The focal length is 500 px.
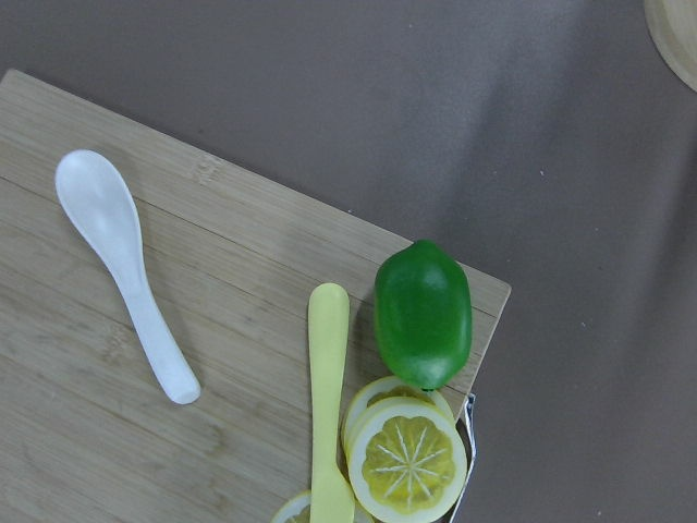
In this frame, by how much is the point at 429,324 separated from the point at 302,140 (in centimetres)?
14.7

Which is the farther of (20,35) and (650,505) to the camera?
(20,35)

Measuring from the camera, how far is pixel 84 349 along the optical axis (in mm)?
280

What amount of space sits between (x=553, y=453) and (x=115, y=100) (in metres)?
0.335

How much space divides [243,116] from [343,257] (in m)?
0.113

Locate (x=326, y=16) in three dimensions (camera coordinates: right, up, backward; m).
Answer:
(-0.015, 0.156, -0.323)

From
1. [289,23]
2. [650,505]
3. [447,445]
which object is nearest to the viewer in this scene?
[447,445]

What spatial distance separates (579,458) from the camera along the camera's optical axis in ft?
0.909

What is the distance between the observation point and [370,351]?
0.898ft

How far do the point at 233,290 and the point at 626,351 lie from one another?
225 millimetres

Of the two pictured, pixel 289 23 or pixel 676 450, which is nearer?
pixel 676 450

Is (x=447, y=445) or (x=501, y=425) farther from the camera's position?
(x=501, y=425)

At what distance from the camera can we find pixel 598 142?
1.001ft

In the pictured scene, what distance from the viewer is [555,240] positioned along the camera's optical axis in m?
0.296

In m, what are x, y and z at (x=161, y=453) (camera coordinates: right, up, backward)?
(-0.101, -0.104, -0.269)

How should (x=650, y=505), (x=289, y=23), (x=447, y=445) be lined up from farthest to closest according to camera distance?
(x=289, y=23) → (x=650, y=505) → (x=447, y=445)

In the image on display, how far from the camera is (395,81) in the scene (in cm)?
31.5

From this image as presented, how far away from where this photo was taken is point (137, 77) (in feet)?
1.049

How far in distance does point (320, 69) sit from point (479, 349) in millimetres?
196

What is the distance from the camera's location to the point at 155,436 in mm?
271

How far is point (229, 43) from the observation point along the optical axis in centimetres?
32.2

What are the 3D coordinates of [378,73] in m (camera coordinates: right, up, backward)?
(0.018, 0.117, -0.316)

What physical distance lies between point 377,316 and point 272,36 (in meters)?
0.198
